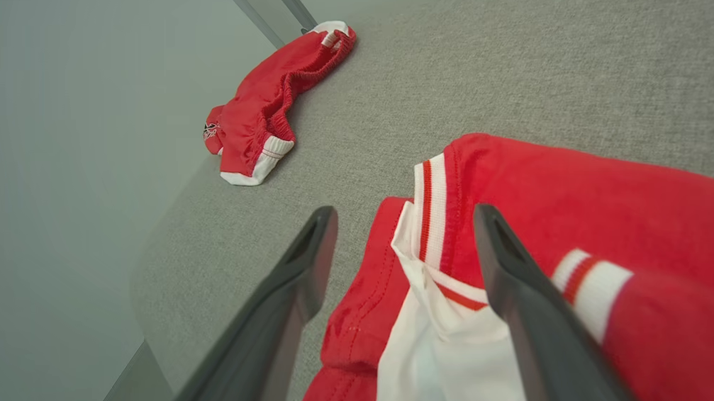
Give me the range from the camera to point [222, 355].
Around 66 mm.
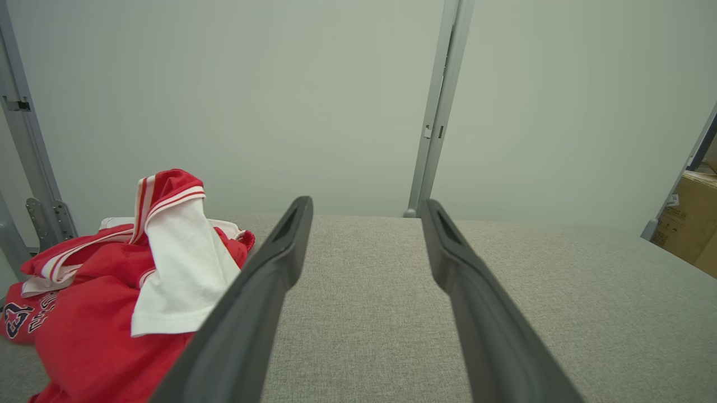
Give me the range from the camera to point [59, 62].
Around 460 mm.
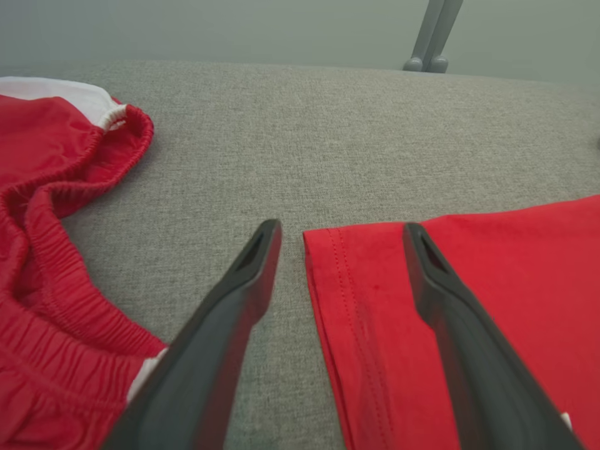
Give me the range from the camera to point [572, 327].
Around 134 mm.
